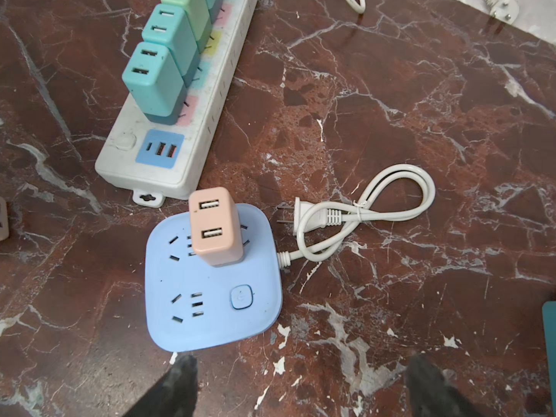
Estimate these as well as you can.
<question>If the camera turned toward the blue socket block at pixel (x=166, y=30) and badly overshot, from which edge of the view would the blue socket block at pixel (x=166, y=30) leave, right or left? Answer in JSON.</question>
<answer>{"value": "right"}</answer>
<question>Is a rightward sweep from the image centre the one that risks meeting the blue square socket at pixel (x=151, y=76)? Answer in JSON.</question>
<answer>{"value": "no"}</answer>
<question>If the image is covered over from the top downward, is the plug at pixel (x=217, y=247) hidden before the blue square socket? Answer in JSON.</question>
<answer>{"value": "no"}</answer>
